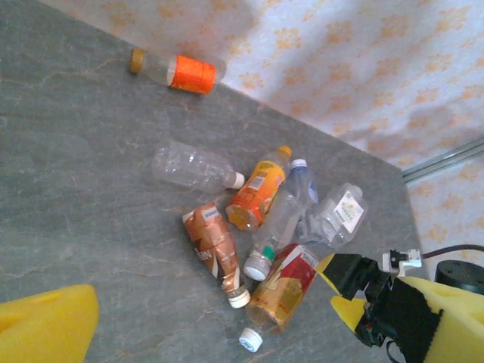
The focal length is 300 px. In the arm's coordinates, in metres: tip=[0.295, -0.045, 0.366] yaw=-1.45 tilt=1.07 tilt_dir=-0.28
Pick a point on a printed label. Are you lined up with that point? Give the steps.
Printed label: at (255, 194)
Spot straight below the gripper: (77, 328)
Offset right in the picture ≈ 0.219 m
Offset up in the picture ≈ 0.204 m
Picture right, in the arm's axes = (cos(yaw), sin(yaw)) = (cos(-1.45), sin(-1.45)) = (0.121, -0.993)
Picture up, in the arm's axes = (-sin(yaw), cos(yaw)) = (0.993, 0.121)
Move = offset right × picture right + offset up × picture up = 0.219 × (0.121, -0.993) + 0.204 × (0.993, 0.121) = (0.229, -0.193) m
New position = tip + move = (0.295, -0.045) + (0.229, -0.193) = (0.524, -0.238) m
Distance to move = √(0.229² + (-0.193)²) = 0.299 m
Lined up (within 0.02 m)? 0.299 ≥ 0.02, so no
